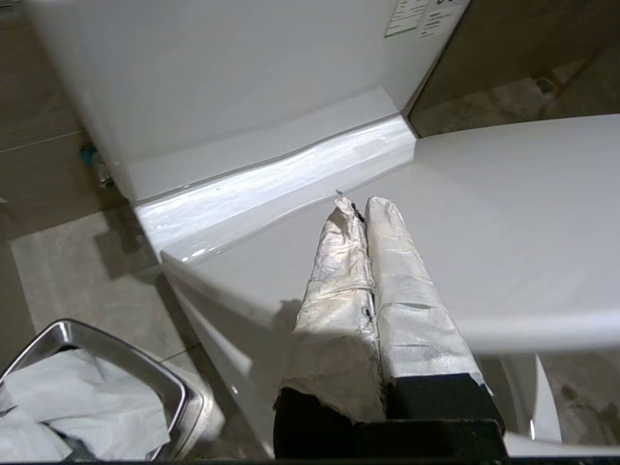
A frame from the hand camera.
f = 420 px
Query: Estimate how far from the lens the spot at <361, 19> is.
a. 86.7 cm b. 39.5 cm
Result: b. 39.5 cm
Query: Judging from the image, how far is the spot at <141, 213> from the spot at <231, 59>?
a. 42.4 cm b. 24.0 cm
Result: b. 24.0 cm
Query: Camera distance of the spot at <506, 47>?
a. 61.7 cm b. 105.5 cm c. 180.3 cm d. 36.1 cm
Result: b. 105.5 cm
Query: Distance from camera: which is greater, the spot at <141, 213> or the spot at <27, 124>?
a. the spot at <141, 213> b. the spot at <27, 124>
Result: b. the spot at <27, 124>
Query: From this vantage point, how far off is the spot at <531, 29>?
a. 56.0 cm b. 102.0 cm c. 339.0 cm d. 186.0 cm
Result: b. 102.0 cm
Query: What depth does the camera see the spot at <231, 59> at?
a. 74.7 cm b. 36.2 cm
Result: b. 36.2 cm
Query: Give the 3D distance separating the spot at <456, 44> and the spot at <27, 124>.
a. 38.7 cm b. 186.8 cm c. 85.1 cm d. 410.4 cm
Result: c. 85.1 cm
